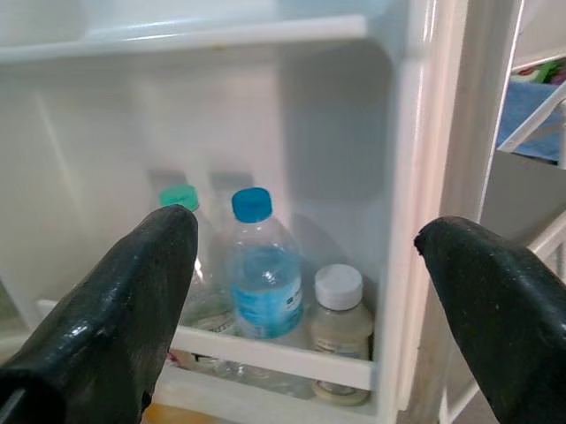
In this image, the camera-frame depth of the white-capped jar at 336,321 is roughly 270 mm.
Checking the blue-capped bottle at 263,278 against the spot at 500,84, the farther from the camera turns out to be the blue-capped bottle at 263,278.
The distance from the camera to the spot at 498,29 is 180 mm.
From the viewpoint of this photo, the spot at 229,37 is 174 mm away.
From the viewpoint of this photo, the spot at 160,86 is 273 mm away.
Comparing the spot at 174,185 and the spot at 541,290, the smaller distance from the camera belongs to the spot at 541,290.
